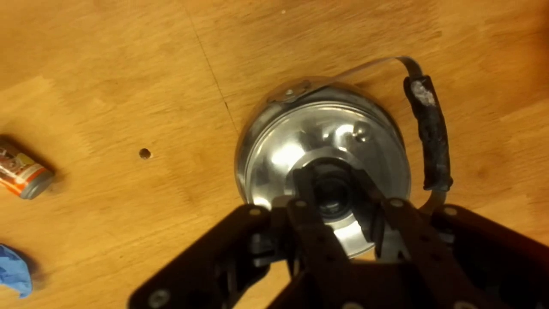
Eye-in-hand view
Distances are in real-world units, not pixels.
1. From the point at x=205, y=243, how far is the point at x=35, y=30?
0.233 m
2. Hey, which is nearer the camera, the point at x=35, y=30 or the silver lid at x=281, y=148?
the silver lid at x=281, y=148
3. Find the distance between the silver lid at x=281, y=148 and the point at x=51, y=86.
0.194 m
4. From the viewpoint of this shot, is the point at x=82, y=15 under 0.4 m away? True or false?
true
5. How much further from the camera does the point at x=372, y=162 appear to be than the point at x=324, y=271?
0.099 m
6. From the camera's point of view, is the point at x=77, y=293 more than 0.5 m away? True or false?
false
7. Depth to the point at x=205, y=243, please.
0.101 m
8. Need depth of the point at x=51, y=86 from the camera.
0.244 m
